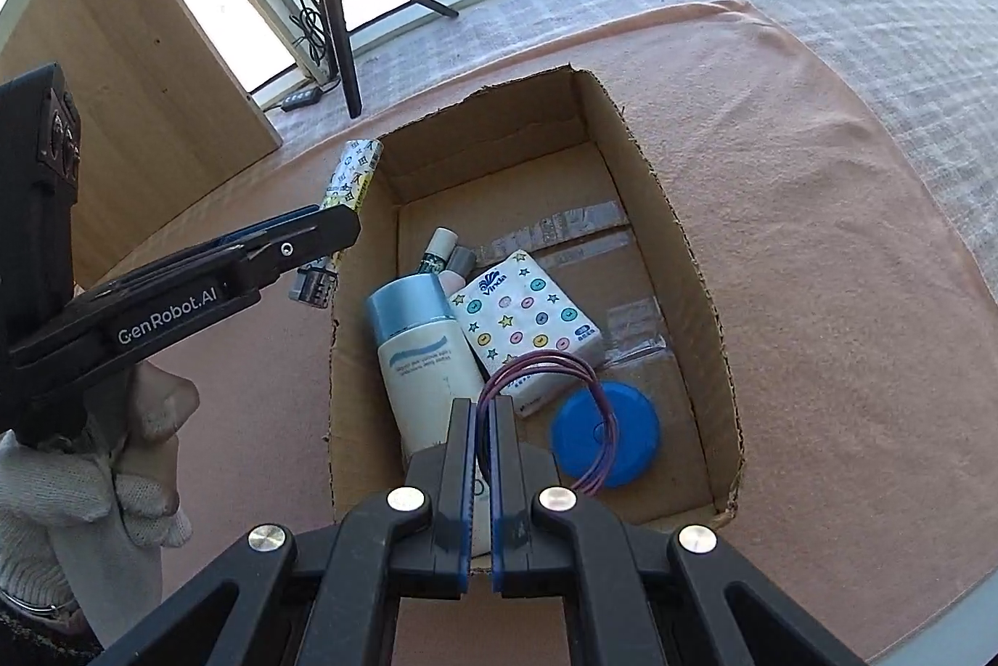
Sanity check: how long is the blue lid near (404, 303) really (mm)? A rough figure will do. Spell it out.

Forty-three millimetres.

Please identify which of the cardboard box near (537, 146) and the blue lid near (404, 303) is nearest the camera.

The blue lid.

